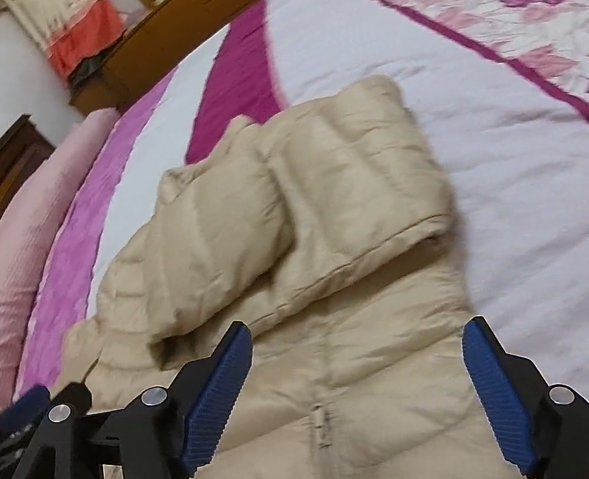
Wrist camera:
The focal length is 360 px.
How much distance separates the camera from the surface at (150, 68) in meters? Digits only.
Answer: 1.973
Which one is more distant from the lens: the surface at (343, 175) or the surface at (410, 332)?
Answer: surface at (343, 175)
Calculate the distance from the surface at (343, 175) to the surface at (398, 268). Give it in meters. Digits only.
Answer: 0.076
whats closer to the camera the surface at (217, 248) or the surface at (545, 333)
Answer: surface at (545, 333)
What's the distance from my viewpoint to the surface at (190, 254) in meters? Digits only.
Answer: 0.257
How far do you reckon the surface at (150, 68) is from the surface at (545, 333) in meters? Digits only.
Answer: 2.408
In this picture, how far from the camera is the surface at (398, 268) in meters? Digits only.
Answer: 0.192
